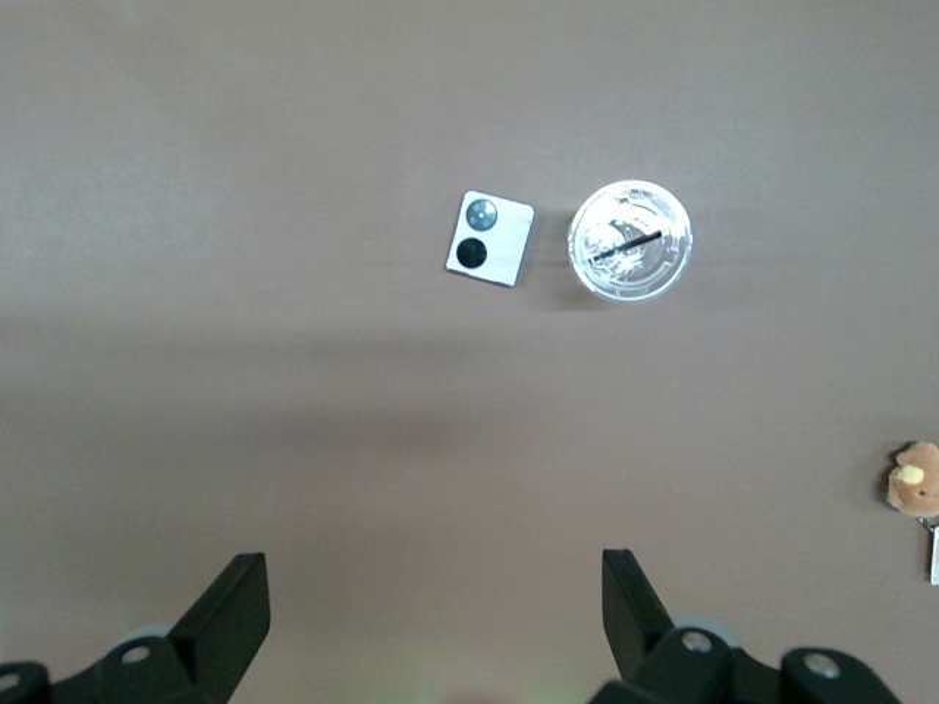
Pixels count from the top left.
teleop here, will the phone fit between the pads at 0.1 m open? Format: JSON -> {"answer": true}
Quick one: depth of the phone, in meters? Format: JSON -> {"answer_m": 0.593}
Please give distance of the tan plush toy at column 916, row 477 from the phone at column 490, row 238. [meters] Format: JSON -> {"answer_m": 0.506}
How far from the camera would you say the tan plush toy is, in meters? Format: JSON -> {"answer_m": 0.582}
